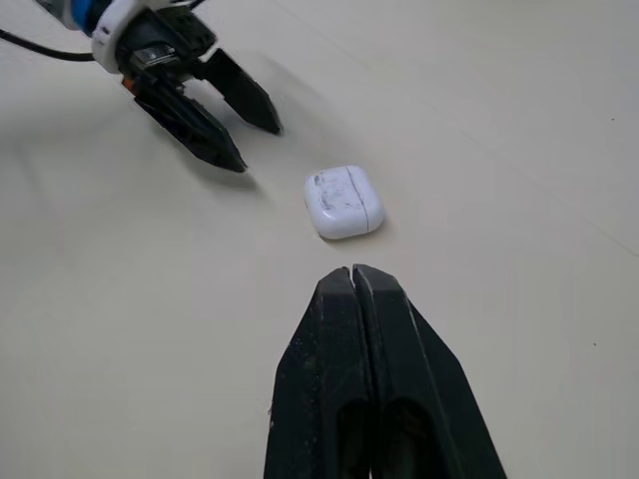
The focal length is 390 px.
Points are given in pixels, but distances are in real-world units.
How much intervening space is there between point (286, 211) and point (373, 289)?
0.591 feet

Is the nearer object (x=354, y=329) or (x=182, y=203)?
(x=354, y=329)

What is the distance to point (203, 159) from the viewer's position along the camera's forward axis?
0.842 ft

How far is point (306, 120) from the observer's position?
0.308 meters

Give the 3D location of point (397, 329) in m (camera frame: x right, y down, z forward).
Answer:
(0.013, 0.015, 0.068)

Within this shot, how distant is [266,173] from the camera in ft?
0.893

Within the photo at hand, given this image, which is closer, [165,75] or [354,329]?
[354,329]

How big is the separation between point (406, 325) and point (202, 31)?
0.841ft

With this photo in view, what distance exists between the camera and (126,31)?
0.763 ft

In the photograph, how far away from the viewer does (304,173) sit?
27.2 cm

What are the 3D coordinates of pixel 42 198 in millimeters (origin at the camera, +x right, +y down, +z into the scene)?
(-186, -29, 257)

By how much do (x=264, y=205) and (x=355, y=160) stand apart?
76 millimetres

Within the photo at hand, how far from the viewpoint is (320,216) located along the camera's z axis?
0.235 meters

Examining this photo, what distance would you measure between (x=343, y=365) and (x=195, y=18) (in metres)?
0.269

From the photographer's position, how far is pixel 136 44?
233mm

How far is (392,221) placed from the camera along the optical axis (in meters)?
0.246

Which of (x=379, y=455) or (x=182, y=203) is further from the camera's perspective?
(x=182, y=203)

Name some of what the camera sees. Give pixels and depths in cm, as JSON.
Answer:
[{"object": "case", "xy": [342, 202], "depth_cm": 23.9}]
